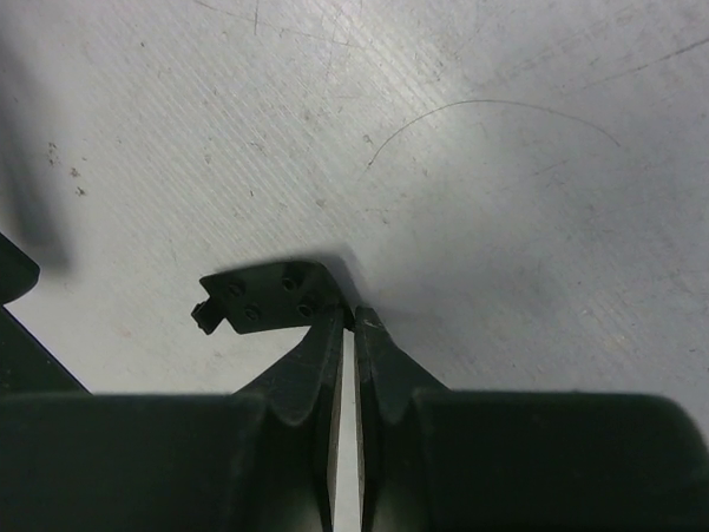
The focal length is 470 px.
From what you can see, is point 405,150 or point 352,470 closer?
point 405,150

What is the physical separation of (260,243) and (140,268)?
6.2cm

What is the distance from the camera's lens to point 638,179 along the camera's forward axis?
0.102 meters

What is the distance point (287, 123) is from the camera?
0.129 meters

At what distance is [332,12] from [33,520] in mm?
112

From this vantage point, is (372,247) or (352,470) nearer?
(372,247)

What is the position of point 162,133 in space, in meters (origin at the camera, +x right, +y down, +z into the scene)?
(-0.061, -0.042, 0.147)

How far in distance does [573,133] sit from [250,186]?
3.59 inches

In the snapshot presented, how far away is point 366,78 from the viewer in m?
0.114

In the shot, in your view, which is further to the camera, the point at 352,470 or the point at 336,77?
the point at 352,470

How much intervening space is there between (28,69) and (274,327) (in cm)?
12.1

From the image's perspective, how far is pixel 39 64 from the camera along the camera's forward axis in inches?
6.02

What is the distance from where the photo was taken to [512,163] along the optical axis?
0.111m

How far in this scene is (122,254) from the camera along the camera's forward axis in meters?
0.184

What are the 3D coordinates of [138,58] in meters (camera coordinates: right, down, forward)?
(-0.065, -0.062, 0.137)

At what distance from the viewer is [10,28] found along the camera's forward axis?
0.494 feet

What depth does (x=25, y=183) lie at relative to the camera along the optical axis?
186 millimetres

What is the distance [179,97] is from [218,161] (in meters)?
0.021

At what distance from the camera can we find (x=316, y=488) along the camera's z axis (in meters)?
0.067

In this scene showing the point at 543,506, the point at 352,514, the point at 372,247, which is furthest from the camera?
the point at 352,514

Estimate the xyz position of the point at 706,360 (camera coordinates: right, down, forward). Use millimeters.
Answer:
(88, 24, 115)

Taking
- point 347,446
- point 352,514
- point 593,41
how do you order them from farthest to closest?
point 352,514, point 347,446, point 593,41

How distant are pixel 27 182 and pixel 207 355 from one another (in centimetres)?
10.0
